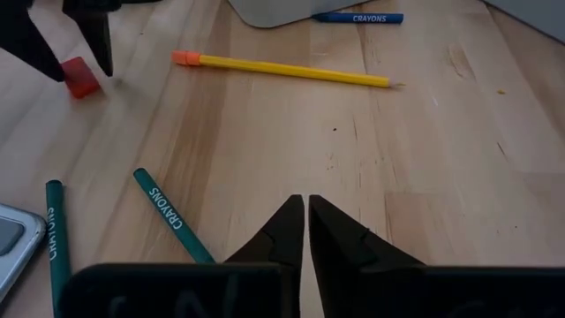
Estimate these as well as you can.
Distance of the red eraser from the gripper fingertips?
About 8 inches from the red eraser.
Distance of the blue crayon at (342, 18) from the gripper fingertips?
About 9 inches from the blue crayon at (342, 18).
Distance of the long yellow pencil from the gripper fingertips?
About 7 inches from the long yellow pencil.
